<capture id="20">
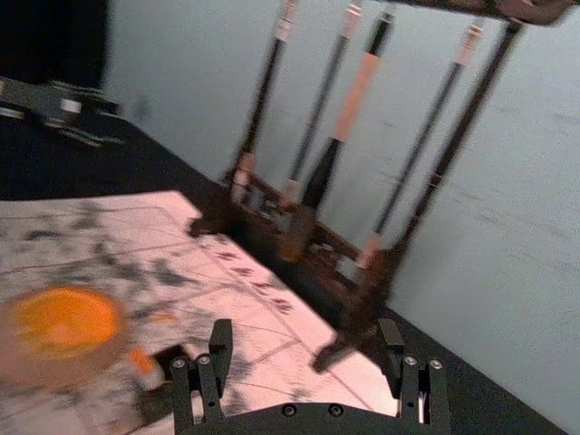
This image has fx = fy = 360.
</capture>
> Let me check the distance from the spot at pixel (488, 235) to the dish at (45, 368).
17.2 in.
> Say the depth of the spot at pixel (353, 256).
14.0 in.
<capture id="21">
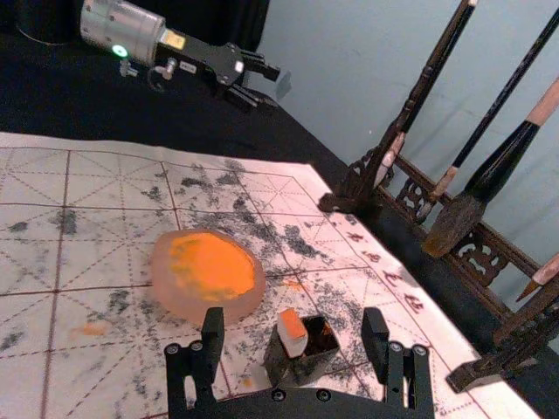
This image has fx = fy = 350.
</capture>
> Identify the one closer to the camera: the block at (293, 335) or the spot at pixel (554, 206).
The block at (293, 335).
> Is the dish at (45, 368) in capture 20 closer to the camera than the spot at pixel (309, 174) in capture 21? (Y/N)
Y.
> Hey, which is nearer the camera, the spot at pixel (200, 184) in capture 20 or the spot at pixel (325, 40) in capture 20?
The spot at pixel (325, 40) in capture 20.
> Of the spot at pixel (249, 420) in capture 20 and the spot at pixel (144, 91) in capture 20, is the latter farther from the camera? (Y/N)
Y.
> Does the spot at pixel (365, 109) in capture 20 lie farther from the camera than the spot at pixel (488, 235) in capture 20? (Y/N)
Y.
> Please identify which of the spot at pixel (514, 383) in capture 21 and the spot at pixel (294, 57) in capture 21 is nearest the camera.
The spot at pixel (514, 383) in capture 21.
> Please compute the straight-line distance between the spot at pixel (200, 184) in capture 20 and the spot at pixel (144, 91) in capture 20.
13.3 in.
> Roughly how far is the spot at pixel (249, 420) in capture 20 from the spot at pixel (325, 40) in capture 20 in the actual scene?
20.5 in.
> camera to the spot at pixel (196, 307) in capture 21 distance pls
9.6 in.
